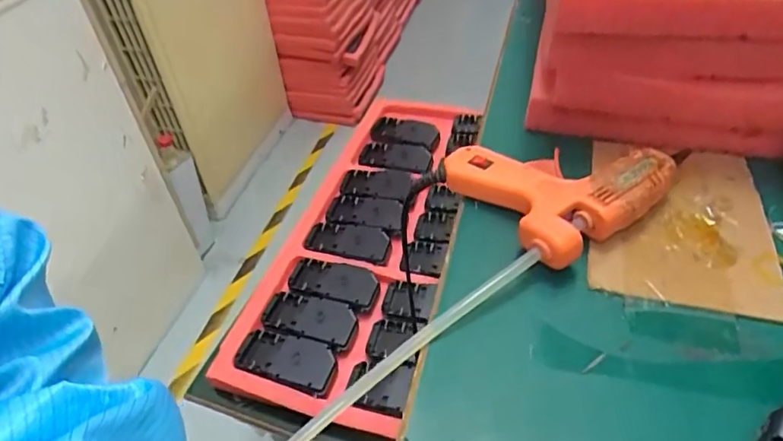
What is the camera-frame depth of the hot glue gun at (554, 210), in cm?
34.8
